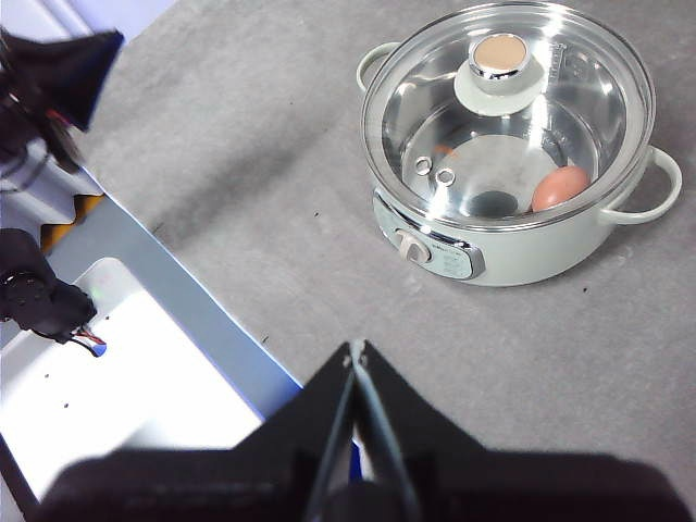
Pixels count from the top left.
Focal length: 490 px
Input: Report the point-to-point distance between the brown egg seen at 560,187 and the pot seen at 522,245. (in mm)
Output: About 77 mm
Input: Estimate depth: the brown egg seen at 560,187. (in mm)
Output: About 427 mm
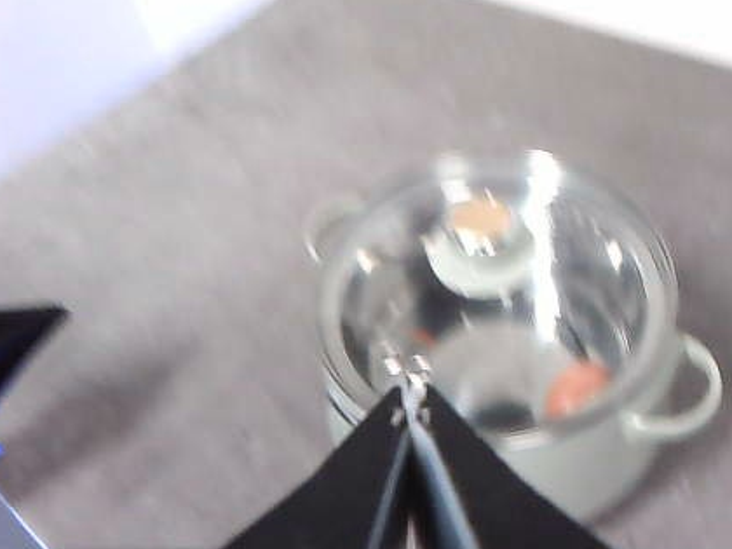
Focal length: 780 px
Input: Report the point-to-point distance between pixel 431,58 and the lid seen at 504,326. (in mm)
Output: About 439 mm
Input: Estimate depth: pixel 100,75. (in mm)
Output: About 1594 mm
